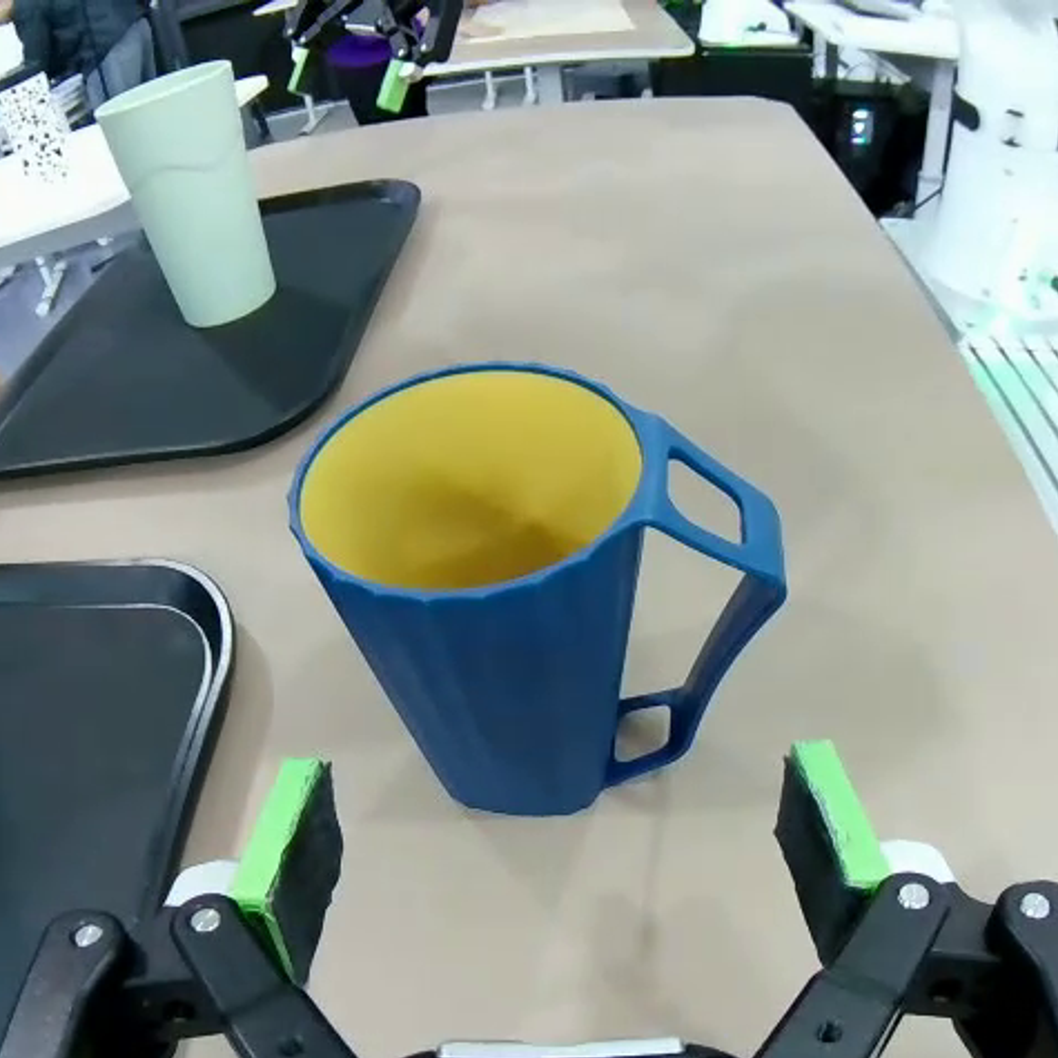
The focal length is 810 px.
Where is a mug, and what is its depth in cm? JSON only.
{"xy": [482, 604], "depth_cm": 14.6}
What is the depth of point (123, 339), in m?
0.480
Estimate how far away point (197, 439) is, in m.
0.385
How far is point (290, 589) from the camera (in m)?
0.309
